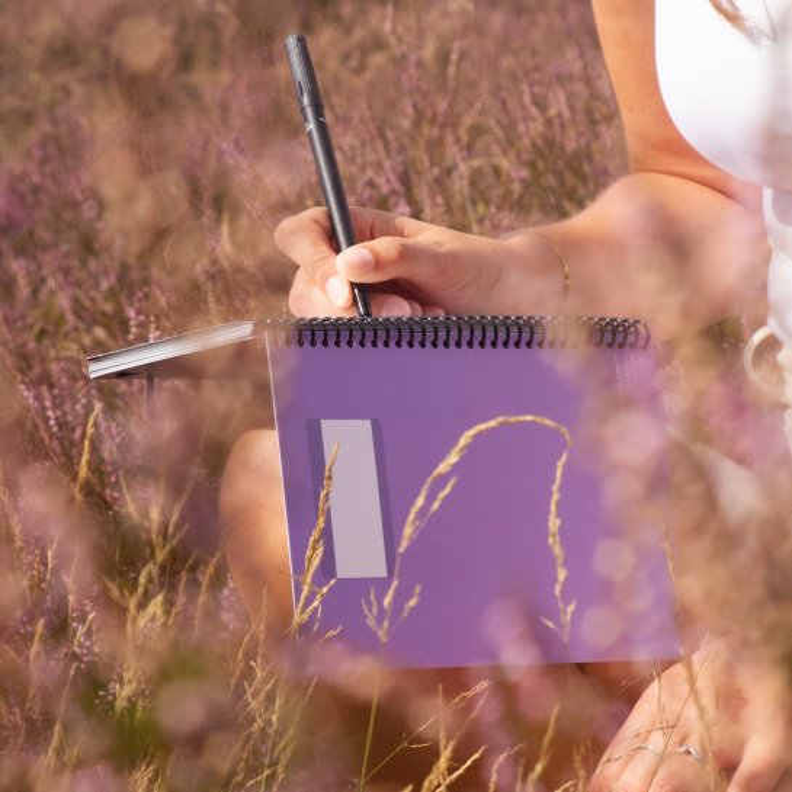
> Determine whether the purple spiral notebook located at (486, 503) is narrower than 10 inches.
Yes.
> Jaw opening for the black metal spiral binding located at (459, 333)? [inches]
0.6 inches.
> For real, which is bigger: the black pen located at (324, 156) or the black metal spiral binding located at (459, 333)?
The black metal spiral binding.
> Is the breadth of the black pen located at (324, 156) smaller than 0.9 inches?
Yes.
